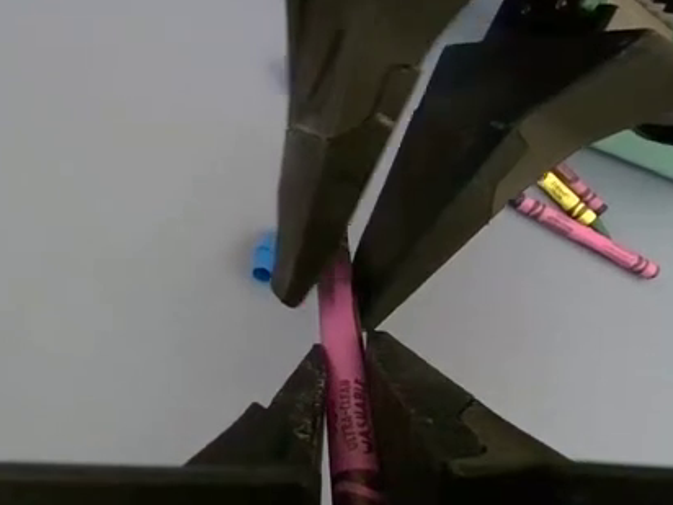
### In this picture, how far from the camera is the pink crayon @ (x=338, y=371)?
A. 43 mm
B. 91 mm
B.

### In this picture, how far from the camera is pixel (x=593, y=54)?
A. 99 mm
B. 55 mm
A.

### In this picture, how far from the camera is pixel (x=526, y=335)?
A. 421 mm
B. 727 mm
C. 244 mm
C.

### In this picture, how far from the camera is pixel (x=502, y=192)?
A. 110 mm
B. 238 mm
A.

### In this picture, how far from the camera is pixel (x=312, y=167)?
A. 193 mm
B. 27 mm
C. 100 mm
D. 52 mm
C.

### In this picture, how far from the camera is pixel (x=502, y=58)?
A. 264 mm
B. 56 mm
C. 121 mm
C.

